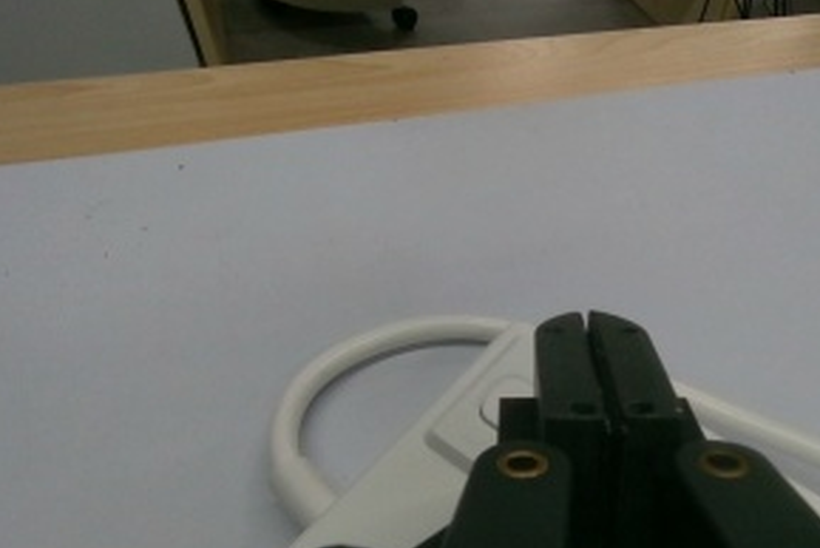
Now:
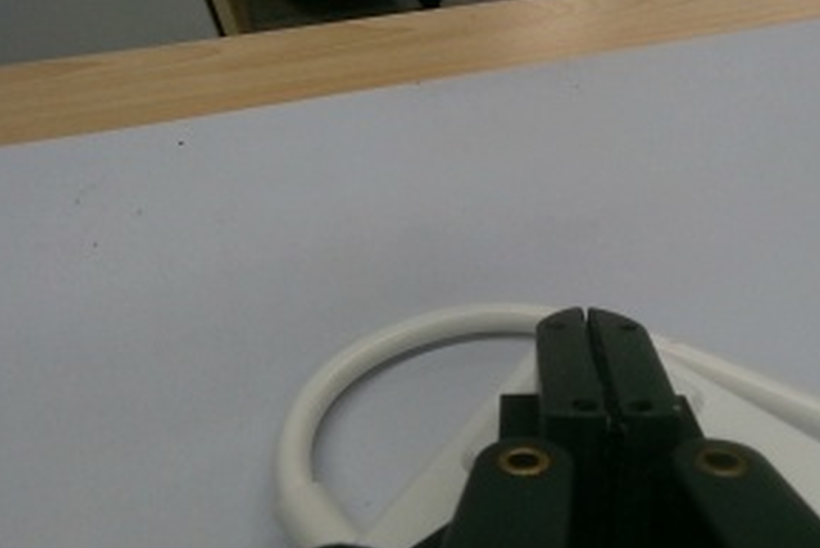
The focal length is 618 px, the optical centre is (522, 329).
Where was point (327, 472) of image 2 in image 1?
[313, 449]
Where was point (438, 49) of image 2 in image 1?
[414, 87]
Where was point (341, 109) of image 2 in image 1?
[326, 140]
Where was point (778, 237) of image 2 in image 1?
[701, 264]
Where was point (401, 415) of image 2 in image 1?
[376, 406]
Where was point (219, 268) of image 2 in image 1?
[218, 278]
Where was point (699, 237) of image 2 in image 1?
[634, 262]
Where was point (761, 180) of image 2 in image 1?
[690, 215]
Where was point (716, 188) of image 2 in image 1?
[651, 221]
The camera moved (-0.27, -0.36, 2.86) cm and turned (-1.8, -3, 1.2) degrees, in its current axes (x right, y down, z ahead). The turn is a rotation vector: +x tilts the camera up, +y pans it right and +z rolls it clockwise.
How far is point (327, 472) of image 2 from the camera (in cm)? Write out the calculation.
Same point in image 1: (313, 449)
Lens distortion: small
Without the rotation = (313, 449) rotated by (1.8, 3, -1.2) degrees = (352, 431)
Disparity in y = 431 - 472 = -41 px
Pixels from centre = 431 - 329 = 102 px
Depth = (focal length * move down - pixels from centre * move ahead) / disparity = (618 * (-0.36) - 102 * 2.86) / (-41) = (-222.48 - 291.72) / (-41) = -514.2 / (-41) = 12.5 cm
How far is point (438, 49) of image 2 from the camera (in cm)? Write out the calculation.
Same point in image 1: (414, 87)
Lens distortion: small
Without the rotation = (414, 87) rotated by (1.8, 3, -1.2) degrees = (441, 68)
Disparity in y = 68 - 49 = 19 px
Pixels from centre = 68 - 329 = -261 px
Depth = (focal length * move down - pixels from centre * move ahead) / disparity = (618 * (-0.36) - (-261) * 2.86) / 19 = (-222.48 - (-746.46)) / 19 = 523.98 / 19 = 27.6 cm
